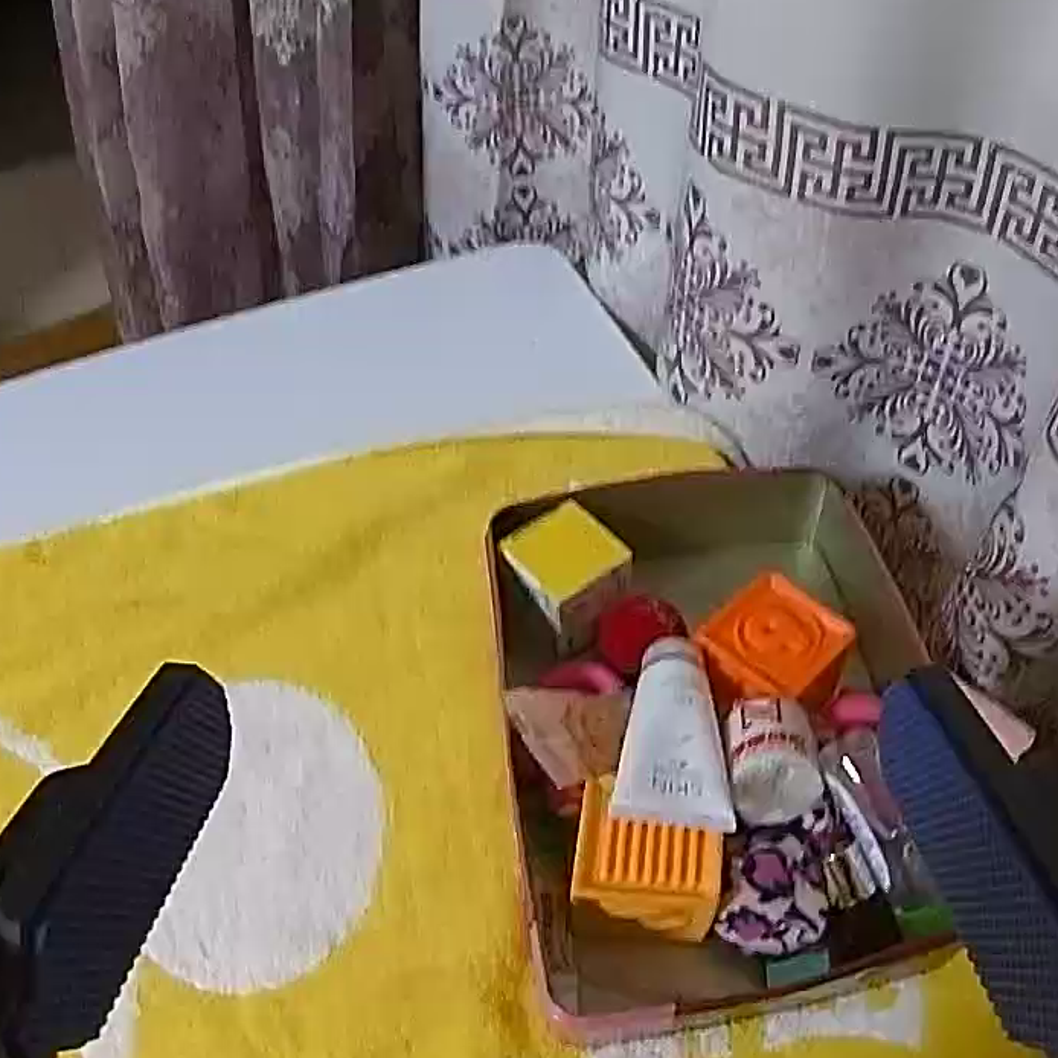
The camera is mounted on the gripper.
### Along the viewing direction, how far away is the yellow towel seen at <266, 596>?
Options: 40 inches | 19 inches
19 inches

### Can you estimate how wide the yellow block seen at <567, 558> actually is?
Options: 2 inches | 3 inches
2 inches

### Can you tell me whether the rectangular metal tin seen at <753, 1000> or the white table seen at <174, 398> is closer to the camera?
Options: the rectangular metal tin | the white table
the rectangular metal tin

